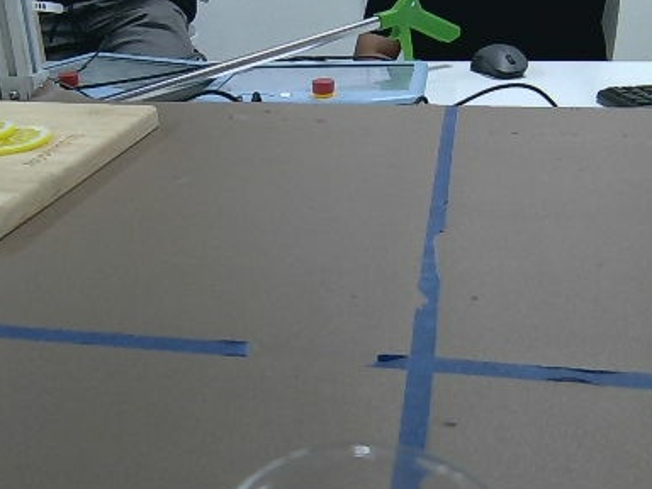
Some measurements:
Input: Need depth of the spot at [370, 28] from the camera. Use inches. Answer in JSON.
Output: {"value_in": 46.9}
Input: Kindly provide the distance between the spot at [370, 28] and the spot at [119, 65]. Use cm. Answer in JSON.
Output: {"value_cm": 39.3}
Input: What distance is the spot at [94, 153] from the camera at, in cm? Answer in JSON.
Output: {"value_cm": 52.7}
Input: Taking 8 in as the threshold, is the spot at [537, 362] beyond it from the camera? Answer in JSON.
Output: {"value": true}
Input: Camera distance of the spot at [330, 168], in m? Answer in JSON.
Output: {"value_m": 0.531}
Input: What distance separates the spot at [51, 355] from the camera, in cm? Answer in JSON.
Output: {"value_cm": 32.3}
